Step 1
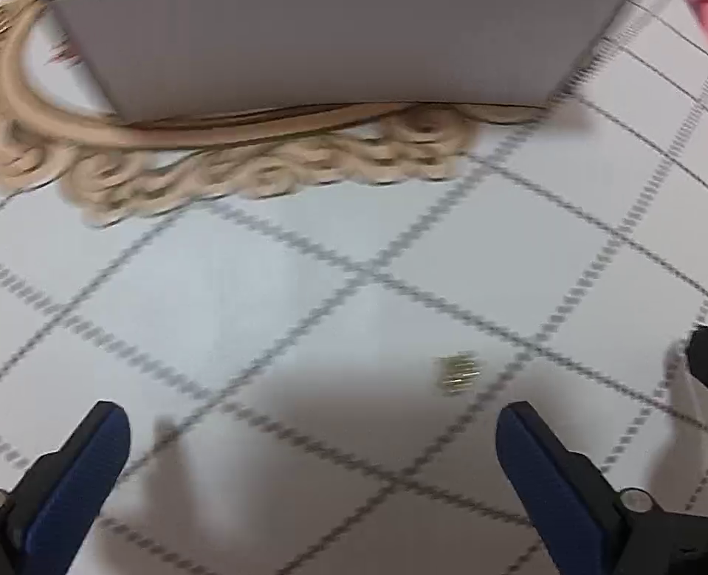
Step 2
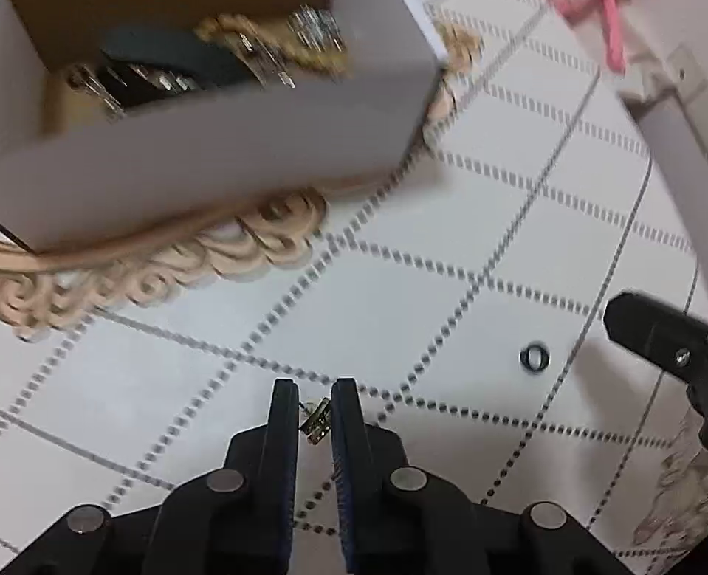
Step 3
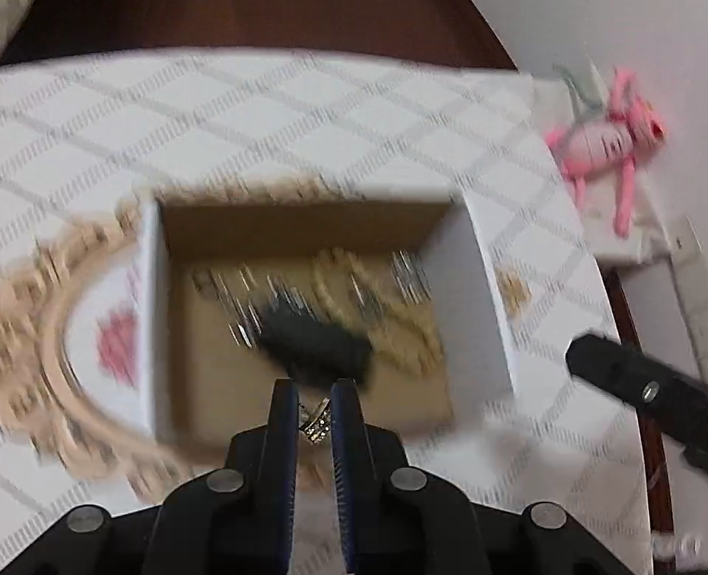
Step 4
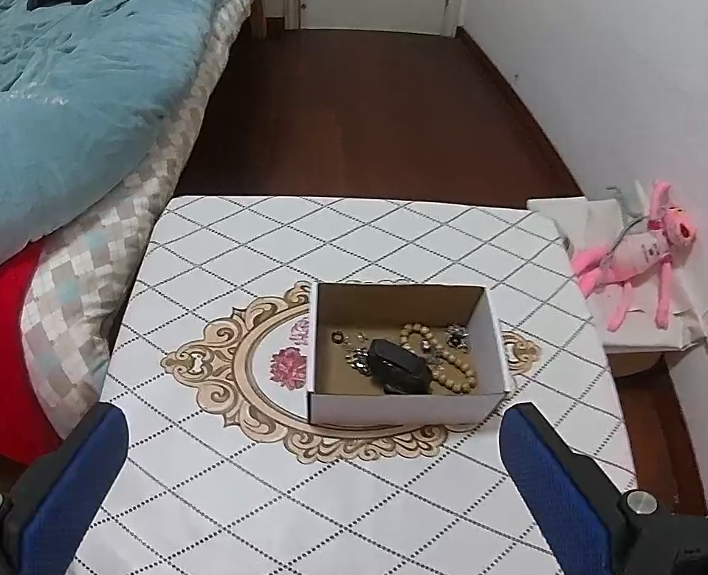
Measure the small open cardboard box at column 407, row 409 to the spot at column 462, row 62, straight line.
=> 205.3 centimeters.
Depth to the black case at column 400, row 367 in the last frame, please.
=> 40.4 centimeters.
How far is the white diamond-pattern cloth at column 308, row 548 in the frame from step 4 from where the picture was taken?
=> 34.1 centimeters.
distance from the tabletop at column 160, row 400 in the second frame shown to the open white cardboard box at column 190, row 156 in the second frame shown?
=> 9.0 centimeters.
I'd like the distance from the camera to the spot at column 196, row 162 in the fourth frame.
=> 133.3 centimeters.
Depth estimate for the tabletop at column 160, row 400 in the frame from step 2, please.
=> 15.6 centimeters.
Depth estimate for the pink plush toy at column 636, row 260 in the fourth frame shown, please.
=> 85.5 centimeters.
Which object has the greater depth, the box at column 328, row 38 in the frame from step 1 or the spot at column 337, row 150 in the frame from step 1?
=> The spot at column 337, row 150 in the frame from step 1.
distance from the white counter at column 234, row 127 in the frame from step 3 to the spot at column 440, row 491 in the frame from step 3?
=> 30.6 centimeters.
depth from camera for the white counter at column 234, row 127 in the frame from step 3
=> 31.7 centimeters.
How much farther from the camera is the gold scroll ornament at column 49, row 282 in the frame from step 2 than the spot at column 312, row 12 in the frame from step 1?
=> 5.2 centimeters.
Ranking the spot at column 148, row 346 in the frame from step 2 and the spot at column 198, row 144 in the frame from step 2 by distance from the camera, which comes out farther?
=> The spot at column 148, row 346 in the frame from step 2.
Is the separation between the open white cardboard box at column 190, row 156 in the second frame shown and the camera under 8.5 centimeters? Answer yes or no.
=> No.
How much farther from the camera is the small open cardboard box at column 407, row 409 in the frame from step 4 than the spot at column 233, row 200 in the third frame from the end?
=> 20.7 centimeters.
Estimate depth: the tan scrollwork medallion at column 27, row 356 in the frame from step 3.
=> 21.6 centimeters.
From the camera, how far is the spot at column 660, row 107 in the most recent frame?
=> 84.3 centimeters.
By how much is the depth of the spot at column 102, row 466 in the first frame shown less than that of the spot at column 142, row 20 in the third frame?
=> 83.9 centimeters.
